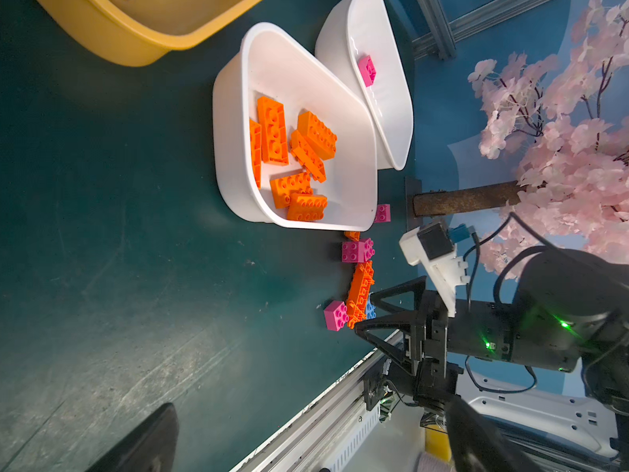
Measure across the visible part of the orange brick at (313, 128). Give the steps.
Actual size ≈ 6.9 cm
Endpoints: (302, 114), (335, 155)
Size in pixels = √((335 - 302)² + (155 - 114)²) = 53 px
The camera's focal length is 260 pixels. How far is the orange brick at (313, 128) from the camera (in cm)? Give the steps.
Depth = focal length × actual size / size in pixels = 260 × 6.9 / 53 = 33.8 cm
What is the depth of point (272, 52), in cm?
25.5
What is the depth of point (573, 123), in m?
0.490
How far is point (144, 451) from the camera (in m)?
0.074
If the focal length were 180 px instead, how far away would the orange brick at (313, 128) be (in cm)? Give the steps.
Depth = focal length × actual size / size in pixels = 180 × 6.9 / 53 = 23.4 cm
